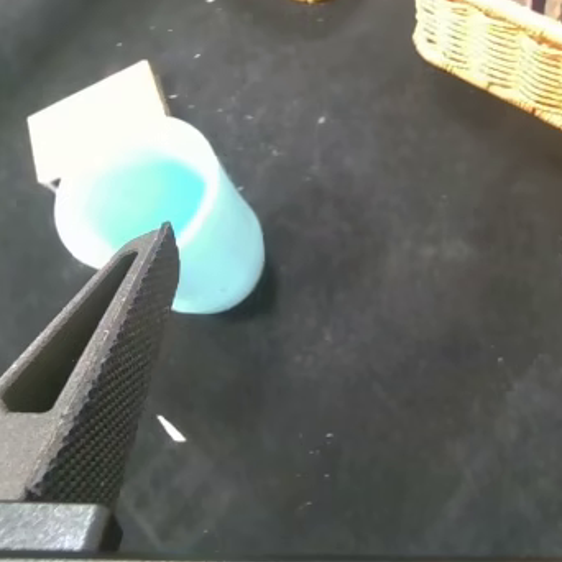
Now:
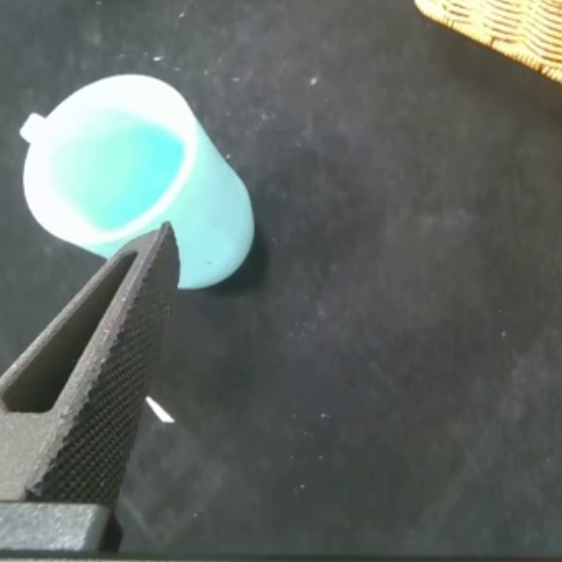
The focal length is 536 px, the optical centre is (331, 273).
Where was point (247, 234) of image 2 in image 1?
[258, 263]
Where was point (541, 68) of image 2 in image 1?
[534, 111]
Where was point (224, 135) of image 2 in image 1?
[236, 169]
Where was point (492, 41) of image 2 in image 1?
[488, 86]
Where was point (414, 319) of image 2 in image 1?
[416, 344]
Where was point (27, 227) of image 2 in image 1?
[47, 252]
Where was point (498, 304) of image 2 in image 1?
[495, 331]
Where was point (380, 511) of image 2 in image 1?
[383, 528]
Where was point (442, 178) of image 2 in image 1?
[442, 212]
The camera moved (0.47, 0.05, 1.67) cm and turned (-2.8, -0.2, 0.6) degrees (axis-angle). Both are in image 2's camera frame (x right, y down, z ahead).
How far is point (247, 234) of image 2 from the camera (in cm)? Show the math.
Match in image 1: (258, 263)
Lens distortion: small
Without the rotation = (258, 263) rotated by (2.8, 0.2, -0.6) degrees = (260, 238)
Parallax in x = 260 - 247 = 13 px
Pixels from centre = 260 - 331 = -71 px
Depth = (focal length * move right - pixels from centre * move ahead) / parallax = (536 * 0.47 - (-71) * 1.67) / 13 = (251.92 - (-118.57)) / 13 = 370.49 / 13 = 28.5 cm
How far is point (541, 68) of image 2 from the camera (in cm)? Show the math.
Match in image 1: (534, 111)
Lens distortion: small
Without the rotation = (534, 111) rotated by (2.8, 0.2, -0.6) degrees = (538, 80)
Parallax in y = 80 - 68 = 12 px
Pixels from centre = 80 - 273 = -193 px
Depth = (focal length * move down - pixels from centre * move ahead) / parallax = (536 * 0.05 - (-193) * 1.67) / 12 = (26.8 - (-322.31)) / 12 = 349.11 / 12 = 29.1 cm
